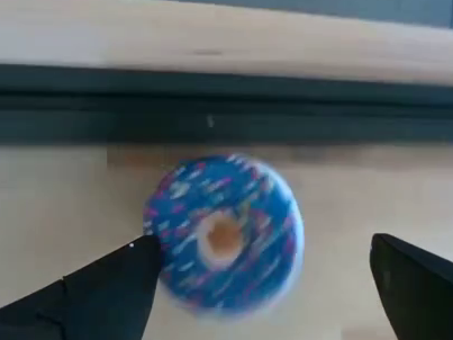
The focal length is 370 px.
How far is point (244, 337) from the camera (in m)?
0.130
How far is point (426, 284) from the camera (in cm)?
8.0
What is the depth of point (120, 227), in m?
0.116
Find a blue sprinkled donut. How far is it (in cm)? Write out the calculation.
Location: (222, 217)
Edge pixels: (200, 158), (252, 310)
Apparent size = √((252 − 200)² + (310 − 158)²) = 161 px
Actual size ≈ 4.8 cm
Distance = focal length × actual size ÷ apparent size = 370 × 4.8 ÷ 161 = 11.0 cm
